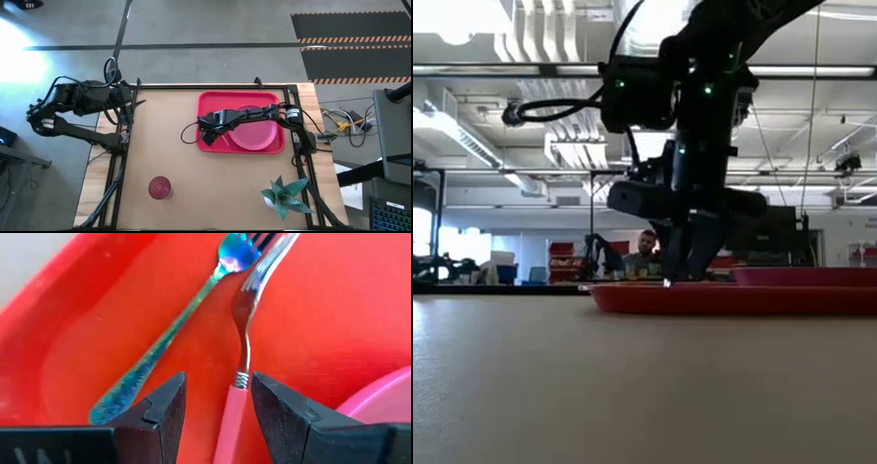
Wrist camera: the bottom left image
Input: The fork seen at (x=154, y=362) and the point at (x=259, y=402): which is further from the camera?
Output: fork seen at (x=154, y=362)
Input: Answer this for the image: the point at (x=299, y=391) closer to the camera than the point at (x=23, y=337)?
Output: no
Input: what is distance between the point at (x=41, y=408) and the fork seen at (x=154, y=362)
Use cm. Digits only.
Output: 7.3
